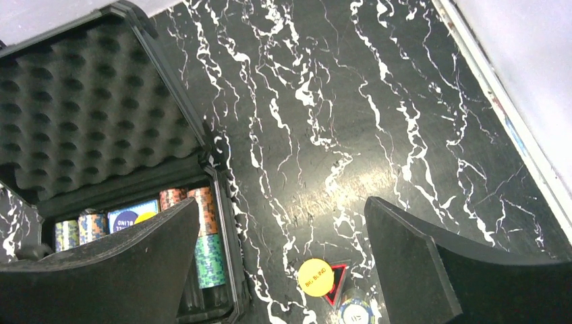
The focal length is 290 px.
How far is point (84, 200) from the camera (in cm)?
44.9
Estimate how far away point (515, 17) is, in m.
0.362
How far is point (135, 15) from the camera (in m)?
0.314
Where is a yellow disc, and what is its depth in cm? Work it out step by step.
Location: (314, 273)
Edge pixels: (316, 258), (316, 296)
Apparent size = 296 - 258 = 38 px
True size ≈ 4.9 cm
Depth = focal length * true size / apparent size = 290 * 4.9 / 38 = 37.4 cm
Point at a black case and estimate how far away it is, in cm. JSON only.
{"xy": [106, 138], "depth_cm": 41.5}
